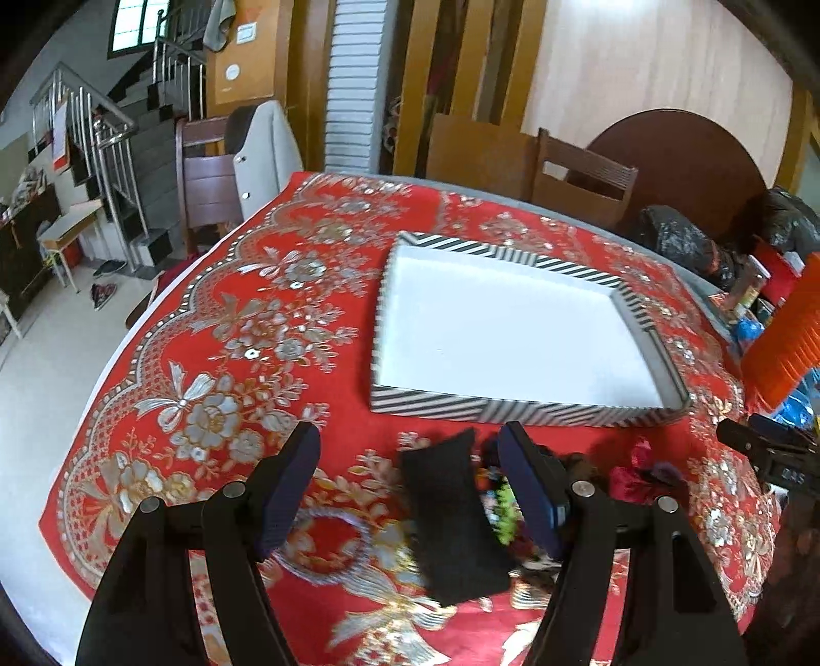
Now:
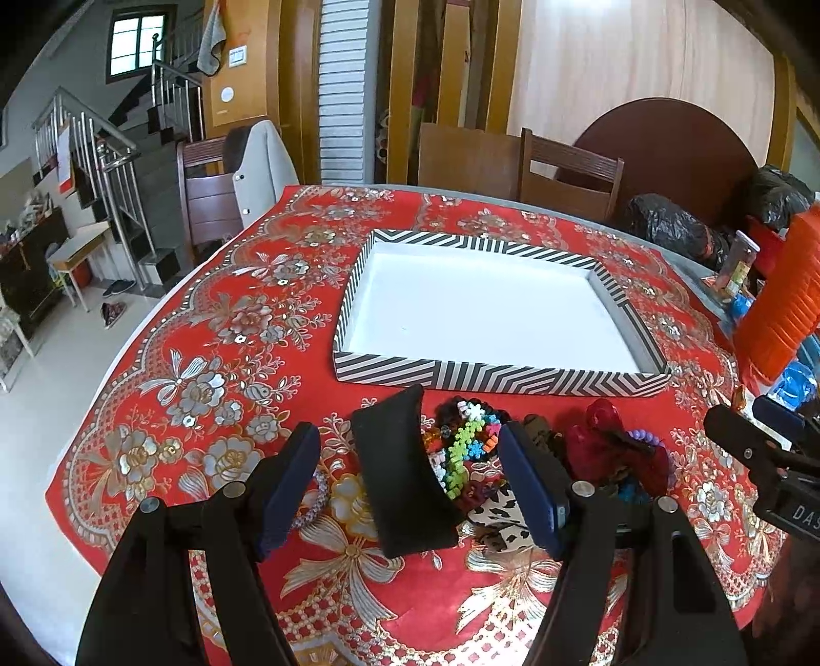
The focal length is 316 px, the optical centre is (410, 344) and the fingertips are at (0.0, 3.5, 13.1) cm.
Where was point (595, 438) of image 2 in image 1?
[633, 477]
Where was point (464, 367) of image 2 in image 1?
[514, 404]
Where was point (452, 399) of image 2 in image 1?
[497, 434]
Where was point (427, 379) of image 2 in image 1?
[474, 414]
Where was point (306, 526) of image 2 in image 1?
[351, 580]
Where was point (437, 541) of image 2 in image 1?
[485, 584]
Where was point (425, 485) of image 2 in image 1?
[471, 526]
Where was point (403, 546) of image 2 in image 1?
[448, 588]
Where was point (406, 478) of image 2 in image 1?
[452, 520]
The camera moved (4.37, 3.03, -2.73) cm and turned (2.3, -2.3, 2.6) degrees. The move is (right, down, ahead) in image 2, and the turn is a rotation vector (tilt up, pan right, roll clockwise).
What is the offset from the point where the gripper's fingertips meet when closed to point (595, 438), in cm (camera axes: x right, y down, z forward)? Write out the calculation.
Same point in image 1: (633, 477)
Lens distortion: too large to triangulate
Depth ≈ 19.1 cm
Right of the camera ≈ 13.2 cm
Down from the camera ≈ 6.7 cm
Offset = (right, down, depth) - fingertips = (13.2, 6.7, 19.1) - (0.0, 3.5, 13.1) = (13.2, 3.2, 6.0) cm
If I closed now, would that point be between the fingertips? no
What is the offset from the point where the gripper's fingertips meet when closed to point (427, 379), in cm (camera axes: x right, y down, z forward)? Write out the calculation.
Same point in image 1: (474, 414)
Lens distortion: small
With the camera's turn undone = (474, 414) rotated by (-2.3, 2.3, -2.6) degrees = (491, 425)
Disparity in x = 491 - 427 = 64 px
Pixels from centre = 491 - 410 = 81 px
Depth = (focal length × move right - pixels from centre × move ahead) / disparity = (316 × 4.37 - 81 × (-2.73)) / 64 = (1380.92 - (-221.13)) / 64 = 1602.05 / 64 = 25.0 cm
Right of the camera = (x - centre x) × depth / focal length = (427 - 410) × 25.0 / 316 = 1.3 cm
Down from the camera = (y - centre y) × depth / focal length = (379 - 344) × 25.0 / 316 = 2.8 cm
Offset = (right, down, depth) - fingertips = (1.3, 2.8, 25.0) - (0.0, 3.5, 13.1) = (1.3, -0.7, 11.9) cm
If I closed now, would that point be between the fingertips? no
